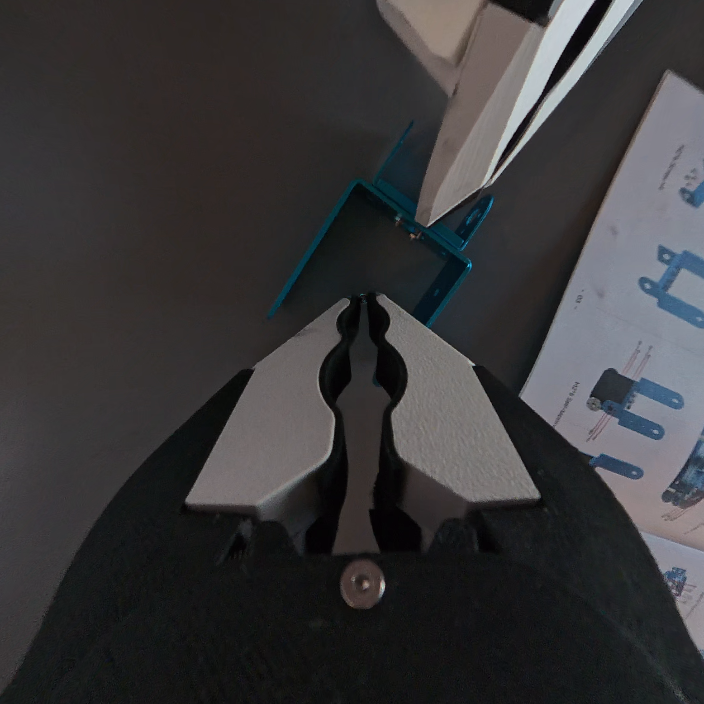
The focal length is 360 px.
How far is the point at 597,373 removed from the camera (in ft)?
0.566

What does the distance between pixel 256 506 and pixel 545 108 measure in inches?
5.37

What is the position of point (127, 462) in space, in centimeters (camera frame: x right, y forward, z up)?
(-10.1, 17.4, -4.9)

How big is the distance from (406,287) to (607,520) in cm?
11.9

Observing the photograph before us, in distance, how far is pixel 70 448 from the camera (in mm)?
170

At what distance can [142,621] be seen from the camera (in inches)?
1.98

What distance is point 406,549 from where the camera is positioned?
0.651 feet

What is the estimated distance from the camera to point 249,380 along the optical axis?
0.094 meters

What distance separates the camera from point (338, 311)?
120 mm

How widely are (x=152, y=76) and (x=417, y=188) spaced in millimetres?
110

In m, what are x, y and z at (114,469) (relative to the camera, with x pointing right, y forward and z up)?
(-0.107, 0.175, -0.052)

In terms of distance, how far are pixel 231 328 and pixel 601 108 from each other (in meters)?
0.189

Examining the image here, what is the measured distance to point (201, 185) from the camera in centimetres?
14.6

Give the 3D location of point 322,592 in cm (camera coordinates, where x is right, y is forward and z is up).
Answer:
(-0.4, 5.2, -3.2)

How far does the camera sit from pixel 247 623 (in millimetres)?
49

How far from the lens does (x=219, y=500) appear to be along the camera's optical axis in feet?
0.223

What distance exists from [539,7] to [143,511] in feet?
0.404

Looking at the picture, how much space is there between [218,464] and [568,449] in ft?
0.230
